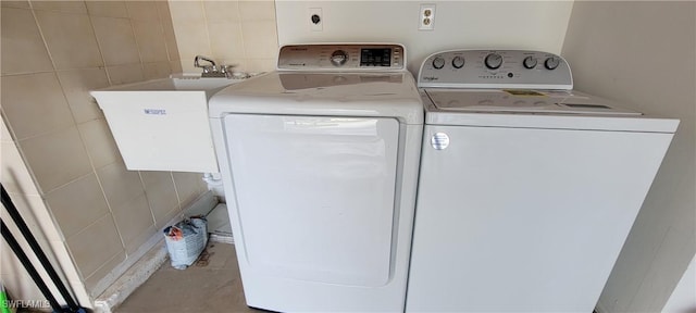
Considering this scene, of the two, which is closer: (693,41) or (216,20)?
(693,41)

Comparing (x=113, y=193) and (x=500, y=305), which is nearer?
(x=500, y=305)

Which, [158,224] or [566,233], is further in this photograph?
[158,224]

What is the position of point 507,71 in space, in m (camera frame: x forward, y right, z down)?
(1.25, 0.67, -0.36)

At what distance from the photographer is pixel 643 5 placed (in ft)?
3.34

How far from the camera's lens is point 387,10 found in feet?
4.88

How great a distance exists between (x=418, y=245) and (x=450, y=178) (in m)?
0.27

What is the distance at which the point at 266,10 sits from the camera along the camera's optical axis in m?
1.55

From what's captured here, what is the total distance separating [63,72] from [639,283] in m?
2.16

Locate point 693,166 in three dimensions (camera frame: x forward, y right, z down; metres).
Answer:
(0.85, 0.99, 0.03)

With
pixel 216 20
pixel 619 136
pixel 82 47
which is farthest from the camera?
pixel 216 20

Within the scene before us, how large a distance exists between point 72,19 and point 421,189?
4.61 feet

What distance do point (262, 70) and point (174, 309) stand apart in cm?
125

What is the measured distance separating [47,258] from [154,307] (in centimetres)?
44

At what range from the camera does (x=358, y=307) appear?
1.15 m

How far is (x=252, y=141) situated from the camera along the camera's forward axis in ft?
2.92

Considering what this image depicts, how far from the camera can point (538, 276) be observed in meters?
1.01

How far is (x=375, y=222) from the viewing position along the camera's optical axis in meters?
0.96

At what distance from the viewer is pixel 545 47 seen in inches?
58.6

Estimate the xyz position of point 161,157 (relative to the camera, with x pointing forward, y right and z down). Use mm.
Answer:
(1231, -772, 2)

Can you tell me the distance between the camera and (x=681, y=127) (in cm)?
89

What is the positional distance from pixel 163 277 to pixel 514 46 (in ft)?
6.87

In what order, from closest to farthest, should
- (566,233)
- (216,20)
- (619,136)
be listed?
(619,136) < (566,233) < (216,20)
